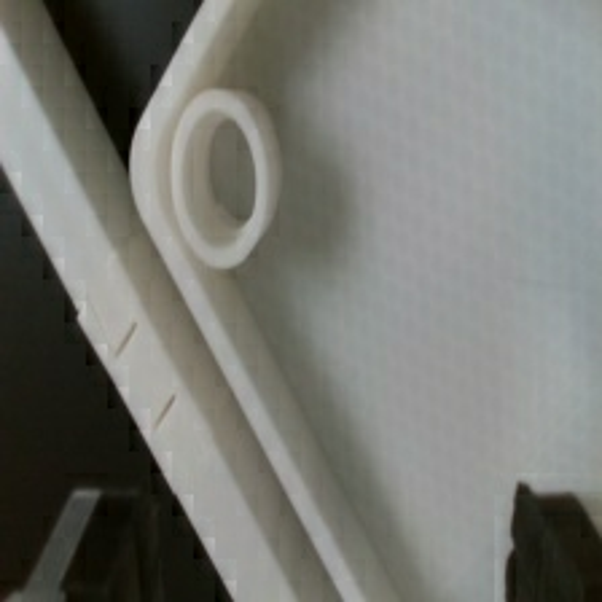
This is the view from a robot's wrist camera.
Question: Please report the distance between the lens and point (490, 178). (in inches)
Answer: about 6.1 inches

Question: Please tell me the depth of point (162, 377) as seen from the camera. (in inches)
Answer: about 6.1 inches

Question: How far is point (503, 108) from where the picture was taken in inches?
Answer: about 5.9 inches

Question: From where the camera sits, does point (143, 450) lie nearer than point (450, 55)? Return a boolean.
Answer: false

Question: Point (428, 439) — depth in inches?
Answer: about 6.8 inches

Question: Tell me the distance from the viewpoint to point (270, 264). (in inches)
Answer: about 6.7 inches

